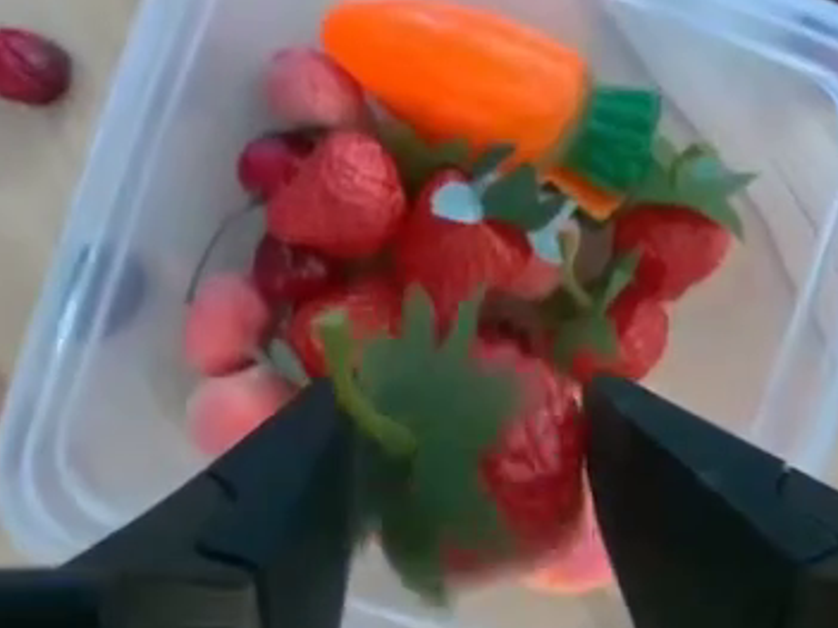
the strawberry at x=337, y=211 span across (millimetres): 27
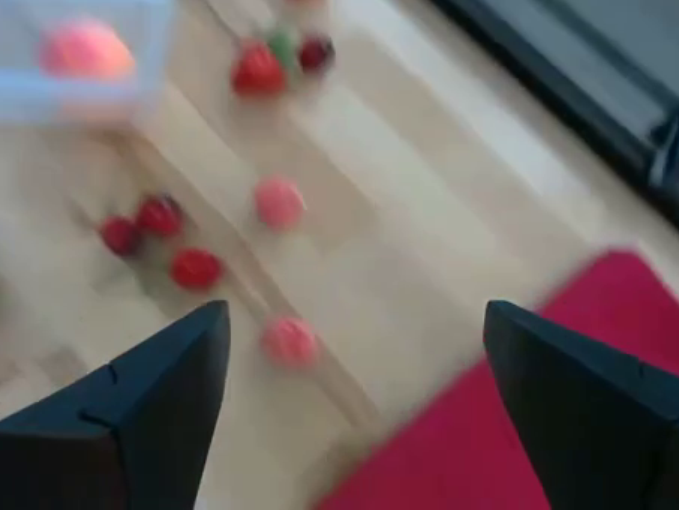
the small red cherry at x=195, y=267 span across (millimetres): 25
